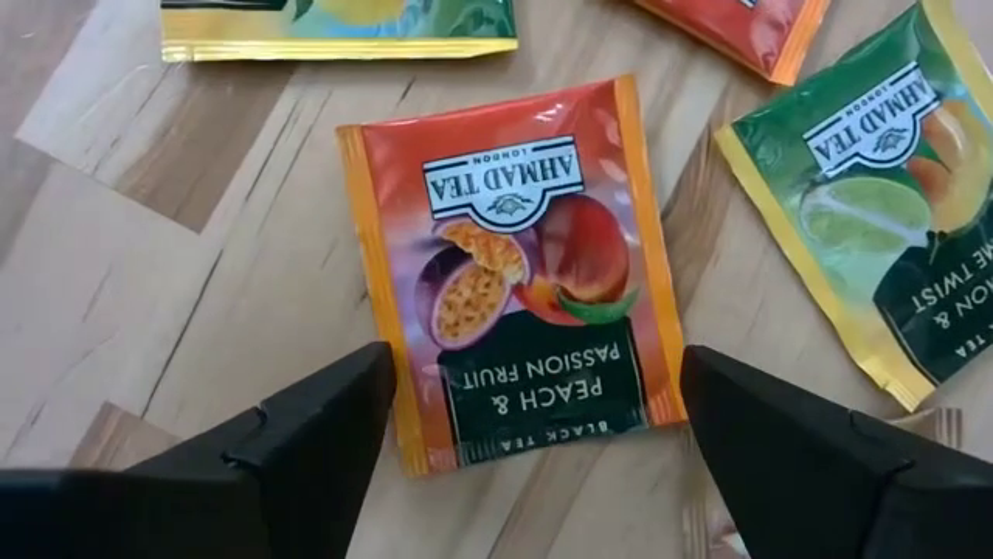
Q1. If the green sachet seen at (885, 202) and the red-orange tea sachet seen at (520, 272) traded places, would the red-orange tea sachet seen at (520, 272) then be on the left or right of the green sachet seen at (885, 202) in the photo?
A1. right

Q2. With only leftward moves allowed in the camera's view, which of the green sachet seen at (885, 202) or the red-orange tea sachet seen at (520, 272) should be moved to close the gap between them?
A2. the green sachet

